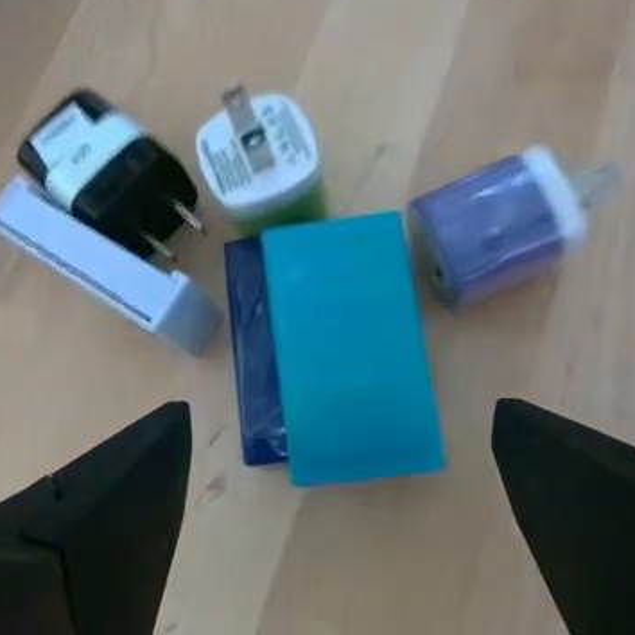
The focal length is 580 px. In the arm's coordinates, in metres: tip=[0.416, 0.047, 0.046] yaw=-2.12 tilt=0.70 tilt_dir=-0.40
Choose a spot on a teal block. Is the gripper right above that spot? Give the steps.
Teal block: pixel (350, 347)
Where the gripper would land: (344, 437)
Gap right in the picture ≈ 0.002 m
Gap up in the picture ≈ 0.020 m
Picture right, in the arm's axes = (cos(yaw), sin(yaw)) = (cos(-2.12), sin(-2.12)) = (-0.522, -0.853)
Picture up, in the arm's axes = (-sin(yaw), cos(yaw)) = (0.853, -0.522)
Move = gap right · picture right + gap up · picture up = 0.002 · (-0.522, -0.853) + 0.020 · (0.853, -0.522) = (0.016, -0.012) m
Target = tip + move = (0.416, 0.047) + (0.016, -0.012) = (0.432, 0.035) m
Distance to move = √(0.016² + (-0.012)²) = 0.02000 m
Lined up (within 0.02 m)? 0.02000 ≥ 0.02, so no
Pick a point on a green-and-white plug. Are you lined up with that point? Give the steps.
Green-and-white plug: pixel (262, 153)
Where the gripper would land: (344, 437)
Gap right in the picture ≈ -0.018 m
Gap up in the picture ≈ 0.069 m
Picture right, in the arm's axes = (cos(yaw), sin(yaw)) = (cos(-2.12), sin(-2.12)) = (-0.522, -0.853)
Picture up, in the arm's axes = (-sin(yaw), cos(yaw)) = (0.853, -0.522)
Move = gap right · picture right + gap up · picture up = -0.018 · (-0.522, -0.853) + 0.069 · (0.853, -0.522) = (0.068, -0.021) m
Target = tip + move = (0.416, 0.047) + (0.068, -0.021) = (0.484, 0.026) m
Distance to move = √(0.068² + (-0.021)²) = 0.071 m
Lined up (within 0.02 m)? 0.071 ≥ 0.02, so no
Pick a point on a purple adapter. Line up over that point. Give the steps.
Purple adapter: pixel (494, 237)
Where the gripper would land: (344, 437)
Gap right in the picture ≈ 0.037 m
Gap up in the picture ≈ 0.046 m
Picture right, in the arm's axes = (cos(yaw), sin(yaw)) = (cos(-2.12), sin(-2.12)) = (-0.522, -0.853)
Picture up, in the arm's axes = (-sin(yaw), cos(yaw)) = (0.853, -0.522)
Move = gap right · picture right + gap up · picture up = 0.037 · (-0.522, -0.853) + 0.046 · (0.853, -0.522) = (0.020, -0.056) m
Target = tip + move = (0.416, 0.047) + (0.020, -0.056) = (0.436, -0.009) m
Distance to move = √(0.020² + (-0.056)²) = 0.059 m
Lined up to begin with (within 0.02 m)? 0.059 ≥ 0.02, so no
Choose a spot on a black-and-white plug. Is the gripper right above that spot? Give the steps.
Black-and-white plug: pixel (106, 165)
Where the gripper would land: (344, 437)
Gap right in the picture ≈ -0.062 m
Gap up in the picture ≈ 0.073 m
Picture right, in the arm's axes = (cos(yaw), sin(yaw)) = (cos(-2.12), sin(-2.12)) = (-0.522, -0.853)
Picture up, in the arm's axes = (-sin(yaw), cos(yaw)) = (0.853, -0.522)
Move = gap right · picture right + gap up · picture up = -0.062 · (-0.522, -0.853) + 0.073 · (0.853, -0.522) = (0.095, 0.015) m
Target = tip + move = (0.416, 0.047) + (0.095, 0.015) = (0.511, 0.062) m
Distance to move = √(0.095² + 0.015²) = 0.096 m
Lined up (within 0.02 m)? 0.096 ≥ 0.02, so no
